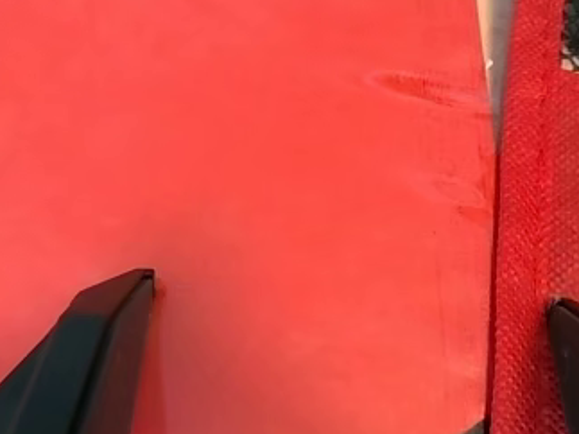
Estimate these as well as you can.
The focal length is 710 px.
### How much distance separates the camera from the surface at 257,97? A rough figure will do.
14 cm.

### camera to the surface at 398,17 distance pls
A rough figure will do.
15 cm.

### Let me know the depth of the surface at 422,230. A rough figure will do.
13 cm.

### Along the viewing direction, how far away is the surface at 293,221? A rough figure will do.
13 cm.

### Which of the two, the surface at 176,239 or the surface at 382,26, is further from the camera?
The surface at 382,26.

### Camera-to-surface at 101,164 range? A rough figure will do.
13 cm.

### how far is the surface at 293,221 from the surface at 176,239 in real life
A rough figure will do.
2 cm.

